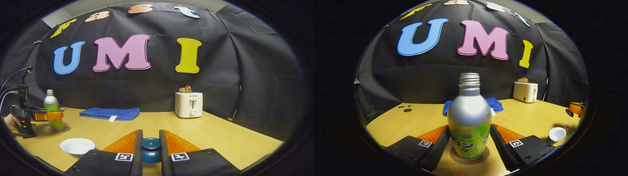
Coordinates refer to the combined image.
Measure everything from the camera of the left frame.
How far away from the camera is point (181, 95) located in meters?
0.529

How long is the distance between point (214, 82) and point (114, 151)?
2.400 feet

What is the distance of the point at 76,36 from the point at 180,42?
2.478 ft

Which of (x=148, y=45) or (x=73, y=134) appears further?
(x=148, y=45)

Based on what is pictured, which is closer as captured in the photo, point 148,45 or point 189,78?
point 148,45

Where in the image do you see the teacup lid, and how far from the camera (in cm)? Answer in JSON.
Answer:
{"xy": [150, 146], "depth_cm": 9.4}

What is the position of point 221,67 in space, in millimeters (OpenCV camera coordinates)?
(468, -173, 631)

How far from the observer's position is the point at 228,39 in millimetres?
605

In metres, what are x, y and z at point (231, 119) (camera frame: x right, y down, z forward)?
(0.604, 0.275, 0.628)

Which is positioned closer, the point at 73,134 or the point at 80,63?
the point at 73,134

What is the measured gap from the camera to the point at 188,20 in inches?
23.48

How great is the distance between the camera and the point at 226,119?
66.8 cm

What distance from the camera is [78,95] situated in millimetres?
589

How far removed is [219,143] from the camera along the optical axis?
0.730 feet

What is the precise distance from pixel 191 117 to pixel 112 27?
831 millimetres

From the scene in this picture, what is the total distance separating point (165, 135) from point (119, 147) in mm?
62

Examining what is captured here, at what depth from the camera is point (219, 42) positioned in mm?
609

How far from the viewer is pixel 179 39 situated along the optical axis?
0.599 m
